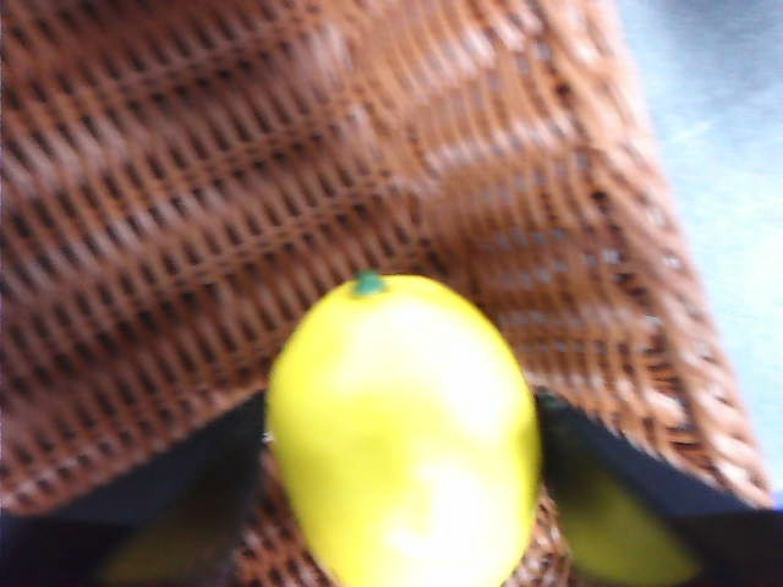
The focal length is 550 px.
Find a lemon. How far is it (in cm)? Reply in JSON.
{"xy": [404, 424], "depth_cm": 9.8}
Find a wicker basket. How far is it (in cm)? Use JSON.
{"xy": [213, 158], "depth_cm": 13.6}
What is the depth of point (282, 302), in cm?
14.7
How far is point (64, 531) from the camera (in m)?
0.063
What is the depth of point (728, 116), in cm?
18.7
